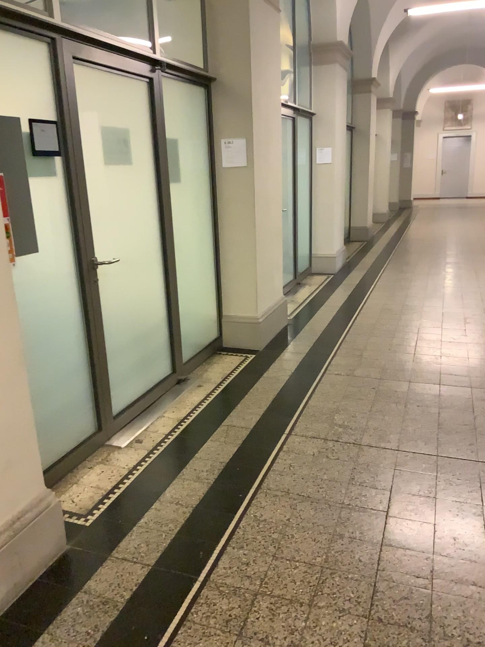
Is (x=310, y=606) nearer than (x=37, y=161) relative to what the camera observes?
Yes

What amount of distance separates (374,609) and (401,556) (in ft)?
1.00

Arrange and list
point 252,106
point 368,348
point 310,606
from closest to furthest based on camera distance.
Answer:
point 310,606, point 252,106, point 368,348

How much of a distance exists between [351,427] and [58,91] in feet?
7.86

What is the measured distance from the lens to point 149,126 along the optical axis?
3.46m

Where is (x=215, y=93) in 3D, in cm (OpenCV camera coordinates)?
(-21, -176, 425)

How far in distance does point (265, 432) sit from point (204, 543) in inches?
40.1

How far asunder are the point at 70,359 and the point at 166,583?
1279 mm

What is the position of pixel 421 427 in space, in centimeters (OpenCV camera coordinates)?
(106, 65, 317)

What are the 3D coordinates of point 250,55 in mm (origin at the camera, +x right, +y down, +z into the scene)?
(66, -1985, 4102)

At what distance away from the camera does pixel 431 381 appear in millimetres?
3816

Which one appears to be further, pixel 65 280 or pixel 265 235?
pixel 265 235

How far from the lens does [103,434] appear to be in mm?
3152

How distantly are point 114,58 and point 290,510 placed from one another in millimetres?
2549

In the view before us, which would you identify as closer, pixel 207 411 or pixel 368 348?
pixel 207 411

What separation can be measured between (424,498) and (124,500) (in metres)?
1.40

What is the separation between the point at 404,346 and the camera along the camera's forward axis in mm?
4555

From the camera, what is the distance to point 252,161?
428 centimetres

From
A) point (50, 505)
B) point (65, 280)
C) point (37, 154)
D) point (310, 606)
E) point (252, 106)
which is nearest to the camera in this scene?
point (310, 606)

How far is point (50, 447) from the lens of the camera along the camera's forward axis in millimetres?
2701

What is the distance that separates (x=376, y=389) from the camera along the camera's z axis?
3.72 metres

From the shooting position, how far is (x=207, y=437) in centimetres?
315

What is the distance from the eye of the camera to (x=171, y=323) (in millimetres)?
3887
